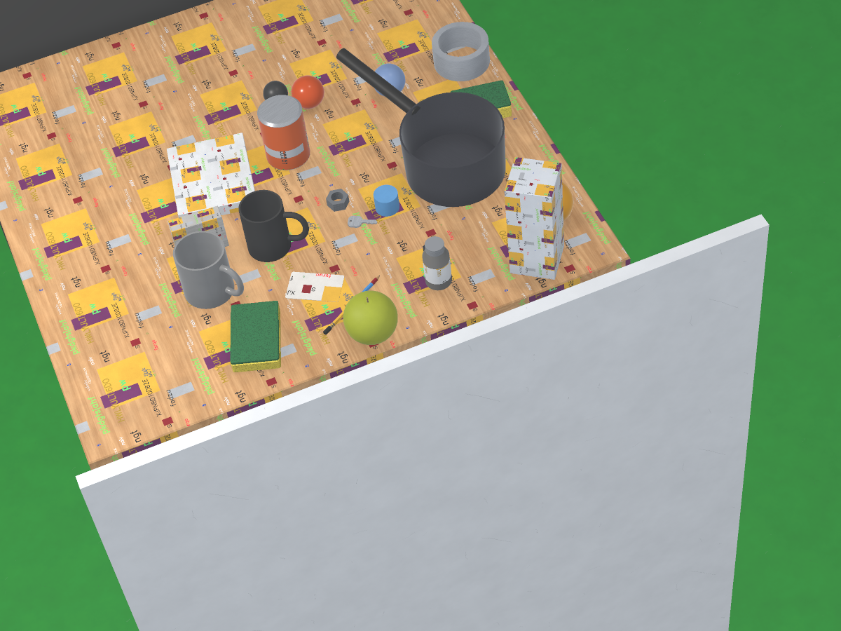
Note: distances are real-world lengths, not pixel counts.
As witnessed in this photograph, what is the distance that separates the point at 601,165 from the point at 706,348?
171.5 centimetres

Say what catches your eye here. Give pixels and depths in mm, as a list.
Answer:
- pot (445, 141): 3034 mm
- mug (205, 270): 2786 mm

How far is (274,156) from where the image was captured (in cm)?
300.4

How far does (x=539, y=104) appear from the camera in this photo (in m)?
4.249

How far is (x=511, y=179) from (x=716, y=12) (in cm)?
185.6

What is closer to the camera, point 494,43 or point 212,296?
point 212,296

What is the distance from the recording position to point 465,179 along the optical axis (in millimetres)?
2896

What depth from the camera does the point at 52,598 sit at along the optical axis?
352.4 cm

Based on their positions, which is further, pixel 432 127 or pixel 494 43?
pixel 494 43

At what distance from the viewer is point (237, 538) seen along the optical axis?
2.331 meters

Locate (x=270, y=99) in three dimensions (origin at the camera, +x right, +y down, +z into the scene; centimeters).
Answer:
(-24.7, -35.4, 297.9)

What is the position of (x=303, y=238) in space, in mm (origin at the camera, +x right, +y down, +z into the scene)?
(-186, -122, 2897)

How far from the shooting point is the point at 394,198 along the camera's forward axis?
292.5cm

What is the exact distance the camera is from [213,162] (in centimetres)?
302.2

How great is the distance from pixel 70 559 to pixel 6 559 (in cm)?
12.9

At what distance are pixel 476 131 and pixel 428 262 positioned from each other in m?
0.334

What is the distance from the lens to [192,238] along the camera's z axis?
111.74 inches

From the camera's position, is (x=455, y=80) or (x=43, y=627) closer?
(x=455, y=80)
